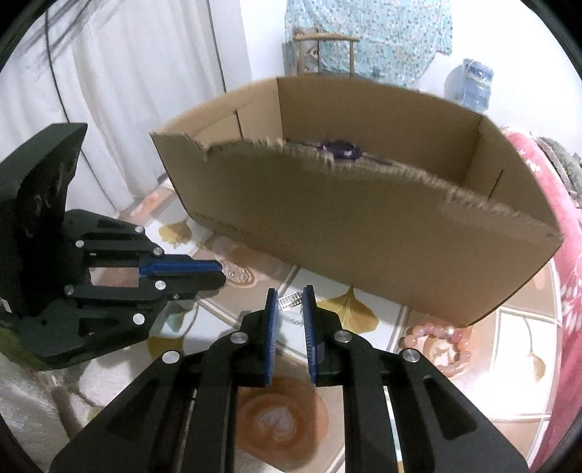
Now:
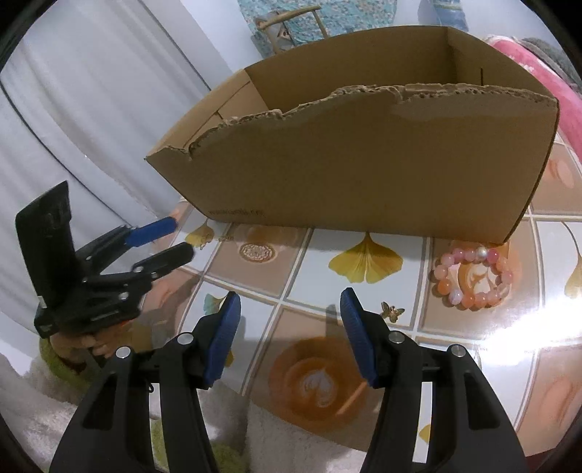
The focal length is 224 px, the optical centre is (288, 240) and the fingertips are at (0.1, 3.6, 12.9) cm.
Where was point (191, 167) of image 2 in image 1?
[200, 165]
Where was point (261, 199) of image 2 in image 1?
[258, 223]
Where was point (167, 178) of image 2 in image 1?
[166, 163]
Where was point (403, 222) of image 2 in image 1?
[390, 288]
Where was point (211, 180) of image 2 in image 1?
[215, 185]
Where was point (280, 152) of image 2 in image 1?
[309, 191]
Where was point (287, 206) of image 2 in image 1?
[285, 239]
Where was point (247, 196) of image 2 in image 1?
[246, 215]
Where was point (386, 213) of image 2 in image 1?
[379, 277]
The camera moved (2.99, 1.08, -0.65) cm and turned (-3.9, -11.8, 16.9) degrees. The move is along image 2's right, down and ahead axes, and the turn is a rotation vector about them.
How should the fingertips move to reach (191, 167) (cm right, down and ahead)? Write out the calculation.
In image 1: (200, 165)
Lens distortion: too large to triangulate
Depth ≈ 15.8 cm
Right of the camera ≈ -7.7 cm
Down from the camera ≈ -5.8 cm
From the fingertips = (right, down, depth) − fingertips = (-7.7, -5.8, 15.8) − (0.1, 3.6, 12.9) = (-7.8, -9.4, 2.9) cm
Between the fingers? no
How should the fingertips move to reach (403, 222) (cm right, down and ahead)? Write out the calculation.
In image 1: (390, 288)
Lens distortion: large, but it mostly cancels out here
Without the rotation = (390, 288) rotated by (3.9, 11.8, -16.9) degrees = (460, 235)
Shift in x = 460 − 403 = 57 px
Pixels from centre = 460 − 288 = 172 px
Depth = (focal length × move right − pixels from centre × move ahead) ÷ shift = (224 × 2.99 − 172 × (-0.65)) ÷ 57 = (669.76 − (-111.8)) ÷ 57 = 781.56 ÷ 57 = 13.7 cm
Right of the camera ≈ 7.8 cm
Down from the camera ≈ -1.3 cm
From the fingertips = (right, down, depth) − fingertips = (7.8, -1.3, 13.7) − (0.1, 3.6, 12.9) = (7.7, -4.9, 0.8) cm
Between the fingers? no
